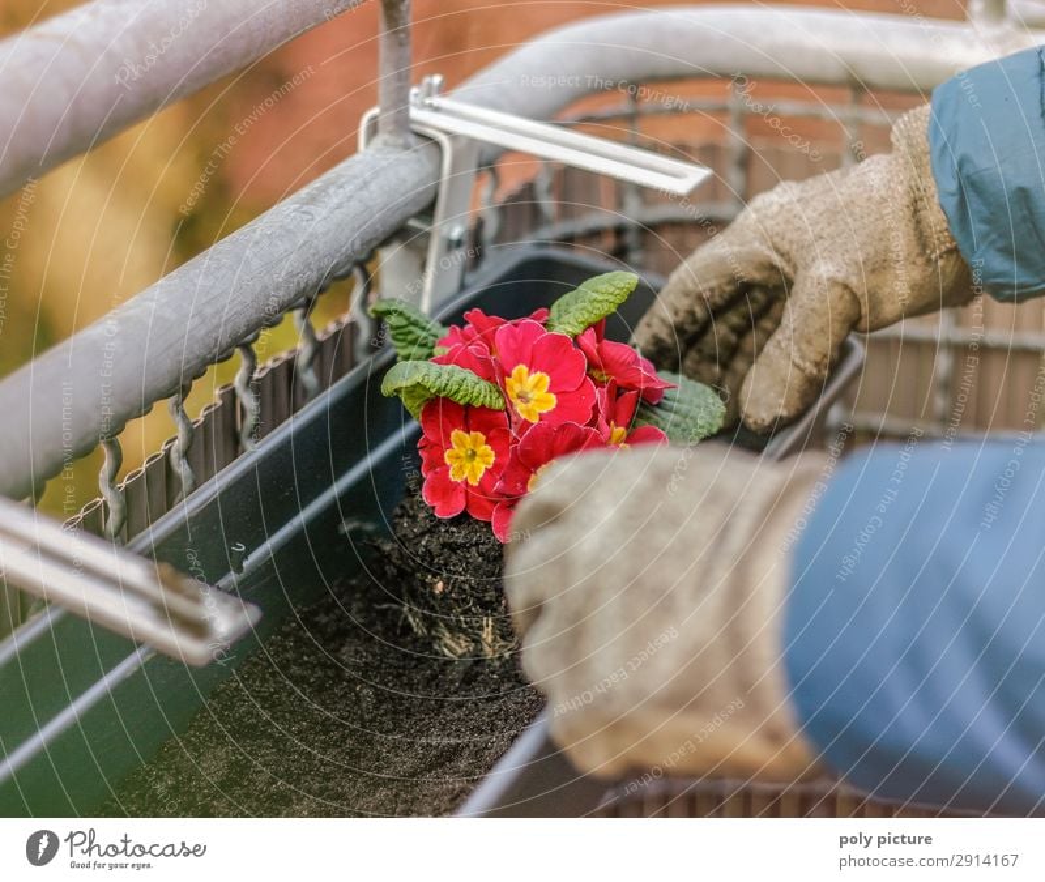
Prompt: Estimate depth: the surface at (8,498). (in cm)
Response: Approximately 76.9 cm

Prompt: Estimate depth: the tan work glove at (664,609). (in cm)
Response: Approximately 70.5 cm

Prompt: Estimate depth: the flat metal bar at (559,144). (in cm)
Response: Approximately 97.4 cm

